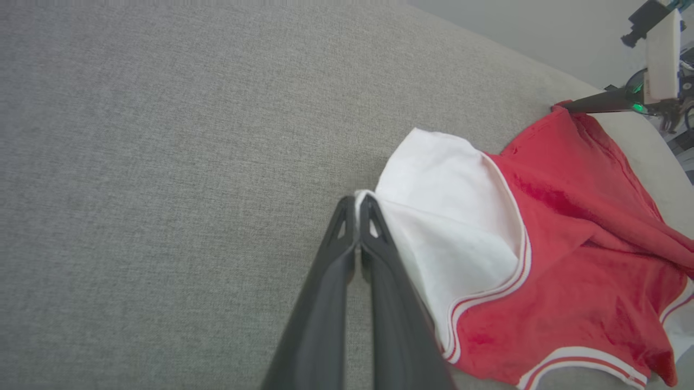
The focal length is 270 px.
Could you estimate how far the spot at pixel (x=99, y=147) is from the camera (cm)? Digits only.
15.1

Which is closer to the camera if you compare the spot at pixel (x=252, y=208) and the spot at pixel (x=366, y=156)?
spot at pixel (x=252, y=208)

Could you work out the distance between the spot at pixel (x=252, y=208) and the spot at pixel (x=251, y=172) (cm)? Digits only.
2.5

Estimate the depth separation of the spot at pixel (x=408, y=104) relative to the spot at pixel (x=251, y=172). (in cm) Digits only.
7.0

